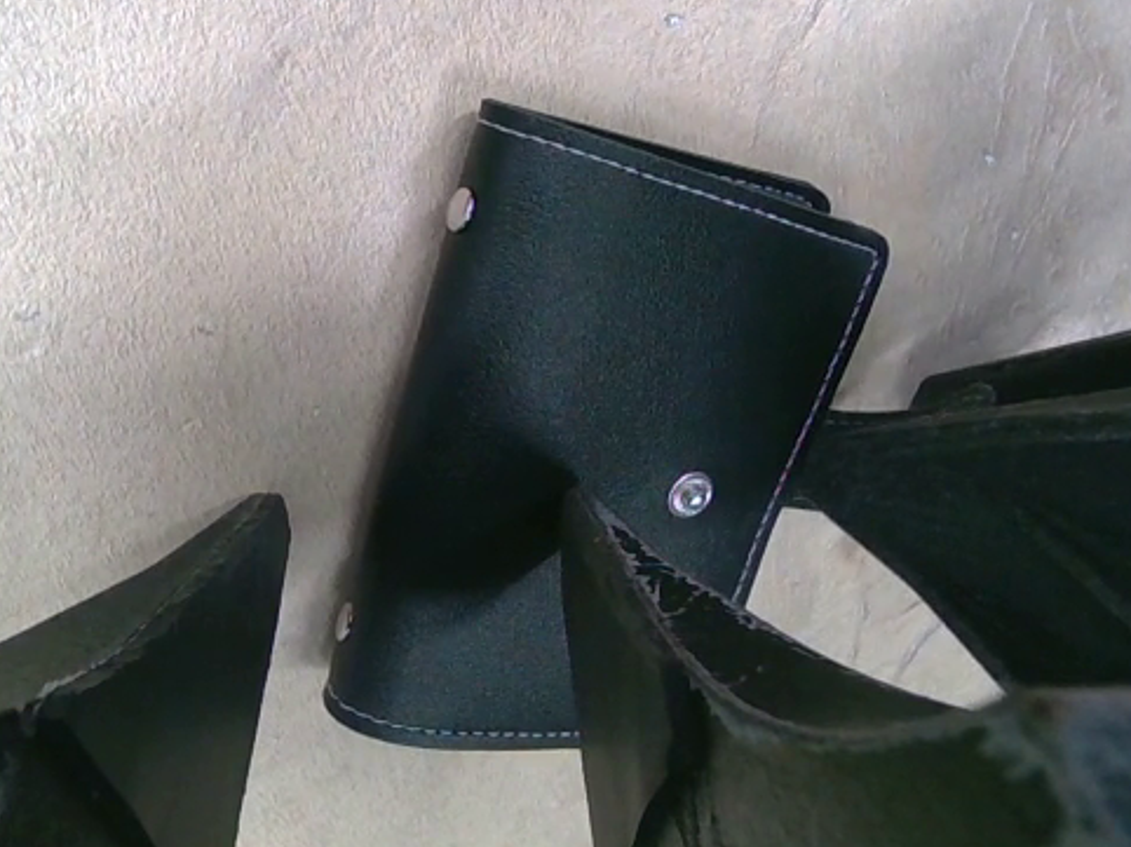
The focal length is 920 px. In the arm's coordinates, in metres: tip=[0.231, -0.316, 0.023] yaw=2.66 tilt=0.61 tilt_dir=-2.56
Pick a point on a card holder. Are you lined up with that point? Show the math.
Card holder: pixel (622, 397)
Going straight down, the gripper lands at: (418, 511)
Gap right in the picture ≈ 0.032 m
Gap up in the picture ≈ 0.018 m
Picture right, in the arm's axes = (cos(yaw), sin(yaw)) = (cos(2.66), sin(2.66)) = (-0.886, 0.463)
Picture up, in the arm's axes = (-sin(yaw), cos(yaw)) = (-0.463, -0.886)
Move = gap right × picture right + gap up × picture up = 0.032 × (-0.886, 0.463) + 0.018 × (-0.463, -0.886) = (-0.037, -0.001) m
Goal = tip + move = (0.231, -0.316) + (-0.037, -0.001) = (0.194, -0.317) m
Distance to move = √((-0.037)² + (-0.001)²) = 0.037 m
Lined up (within 0.02 m)? 0.037 ≥ 0.02, so no
